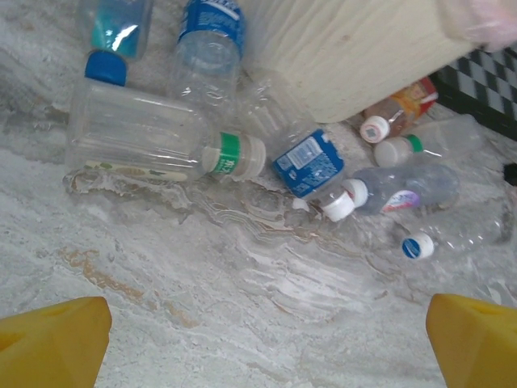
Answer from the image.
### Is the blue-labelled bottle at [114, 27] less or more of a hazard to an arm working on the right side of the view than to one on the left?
less

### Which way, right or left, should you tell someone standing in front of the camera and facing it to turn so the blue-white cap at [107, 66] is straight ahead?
right

